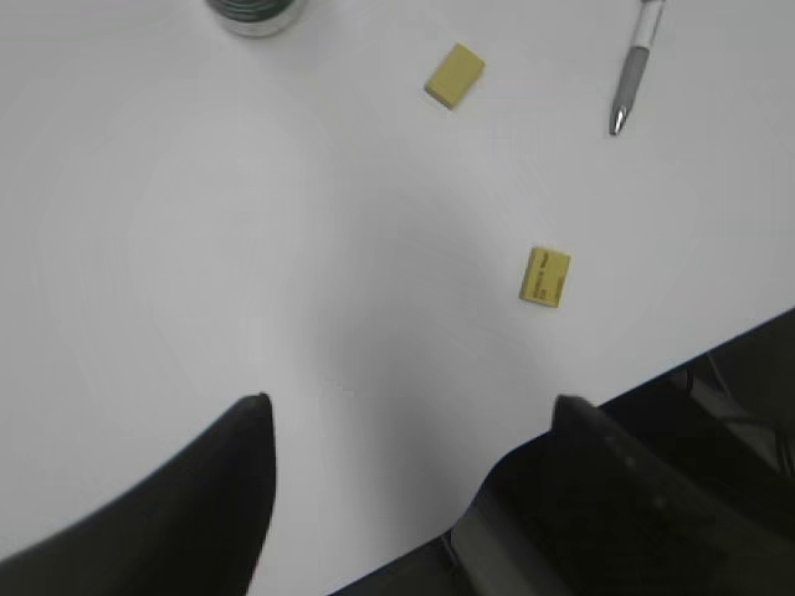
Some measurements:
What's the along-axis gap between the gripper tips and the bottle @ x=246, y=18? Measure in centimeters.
25.4 centimeters
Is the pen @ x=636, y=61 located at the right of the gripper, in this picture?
Yep
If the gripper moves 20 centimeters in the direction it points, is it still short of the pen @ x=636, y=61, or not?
Yep
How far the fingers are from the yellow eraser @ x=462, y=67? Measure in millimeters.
273 millimeters
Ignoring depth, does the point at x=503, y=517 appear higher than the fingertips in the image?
Nope
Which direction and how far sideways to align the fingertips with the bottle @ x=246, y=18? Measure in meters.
Left 0.084 meters
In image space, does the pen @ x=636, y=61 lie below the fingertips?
Nope
